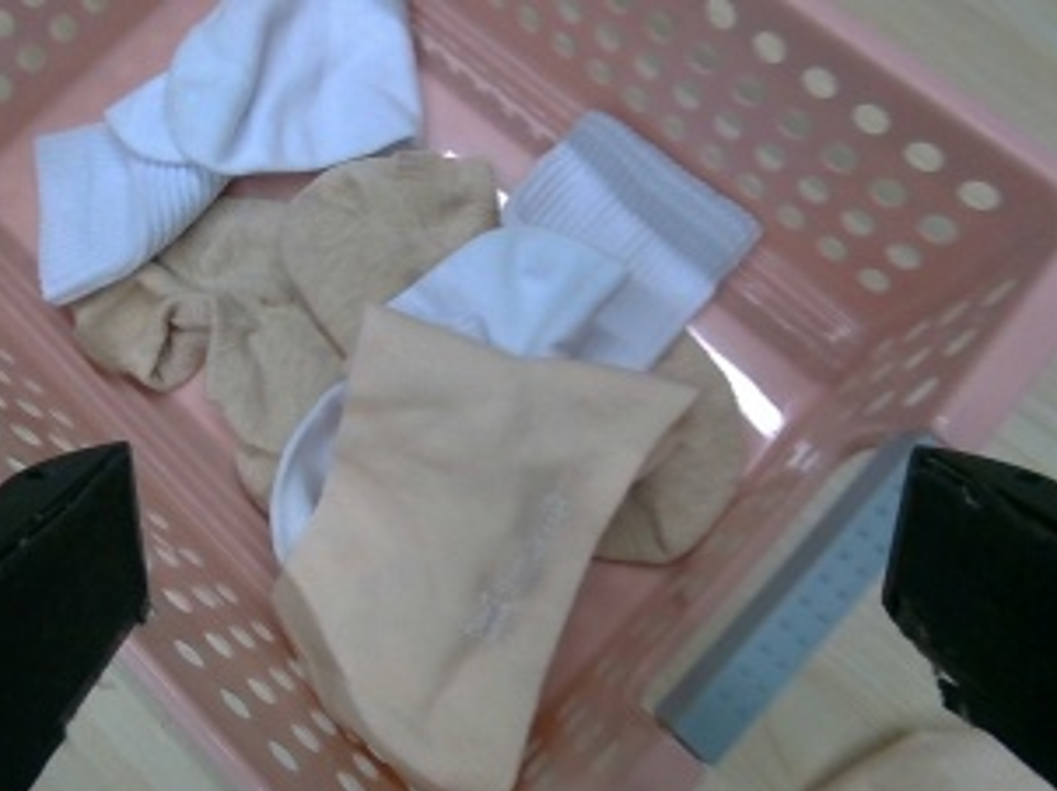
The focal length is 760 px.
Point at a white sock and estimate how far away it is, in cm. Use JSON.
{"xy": [607, 190], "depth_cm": 24.3}
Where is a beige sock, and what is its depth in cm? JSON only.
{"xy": [491, 442], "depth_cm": 19.5}
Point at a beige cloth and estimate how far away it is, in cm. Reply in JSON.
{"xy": [943, 785], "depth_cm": 21.3}
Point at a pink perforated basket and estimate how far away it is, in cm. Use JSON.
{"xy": [894, 313], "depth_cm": 21.9}
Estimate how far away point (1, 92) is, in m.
0.257
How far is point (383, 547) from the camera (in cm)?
20.1
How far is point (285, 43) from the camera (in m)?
0.256
